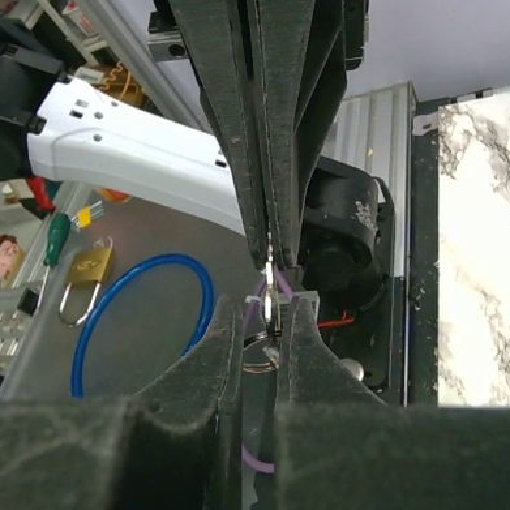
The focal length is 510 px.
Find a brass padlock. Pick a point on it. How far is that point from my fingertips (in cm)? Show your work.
Where the fingertips would meet: pixel (272, 310), depth ≈ 14.9 cm
Brass padlock: pixel (90, 265), depth ≈ 68.0 cm
Ahead = object depth − fingertip depth = 68.0 − 14.9 = 53.1 cm
Right of the fingertips ≈ -26.3 cm
Down from the fingertips ≈ 1.0 cm
Straight-line distance = √(ahead² + right² + down²) = √(53.1² + (-26.3)² + 1.0²) = 59.3 cm
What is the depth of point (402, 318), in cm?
46.8
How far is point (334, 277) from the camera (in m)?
0.415
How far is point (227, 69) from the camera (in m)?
0.130
